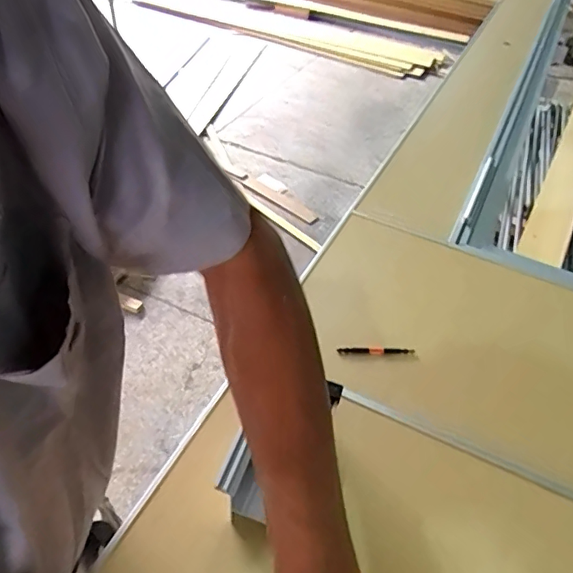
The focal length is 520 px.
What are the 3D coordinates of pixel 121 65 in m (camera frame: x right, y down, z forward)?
(-0.091, -0.123, 0.288)

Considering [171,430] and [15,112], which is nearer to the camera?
[15,112]

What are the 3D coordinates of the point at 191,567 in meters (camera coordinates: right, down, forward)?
(-0.085, 0.251, 0.464)

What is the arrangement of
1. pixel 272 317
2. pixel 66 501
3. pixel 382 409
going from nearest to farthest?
pixel 272 317
pixel 66 501
pixel 382 409

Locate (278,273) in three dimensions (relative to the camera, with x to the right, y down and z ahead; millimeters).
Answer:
(-6, -9, 361)

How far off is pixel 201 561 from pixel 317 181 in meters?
2.402

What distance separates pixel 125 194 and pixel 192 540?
0.340 meters

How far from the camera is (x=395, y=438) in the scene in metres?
0.575

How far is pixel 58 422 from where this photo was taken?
1.055ft

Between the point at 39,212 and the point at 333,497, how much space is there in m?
0.241

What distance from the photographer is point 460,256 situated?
802mm

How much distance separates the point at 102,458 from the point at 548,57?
1695 millimetres

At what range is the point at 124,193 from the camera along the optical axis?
295 millimetres

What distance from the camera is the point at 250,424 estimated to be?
1.132 ft

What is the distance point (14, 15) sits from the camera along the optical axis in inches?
9.04

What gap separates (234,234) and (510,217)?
227.7 cm

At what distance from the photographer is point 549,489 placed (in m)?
0.534

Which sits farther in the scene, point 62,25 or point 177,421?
point 177,421

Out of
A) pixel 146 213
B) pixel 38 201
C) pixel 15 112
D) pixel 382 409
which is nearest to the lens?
pixel 15 112

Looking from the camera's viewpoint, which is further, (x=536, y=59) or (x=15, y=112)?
(x=536, y=59)

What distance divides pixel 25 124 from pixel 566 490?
0.585 metres

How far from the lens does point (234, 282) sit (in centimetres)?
35.5

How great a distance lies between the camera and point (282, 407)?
0.328 meters
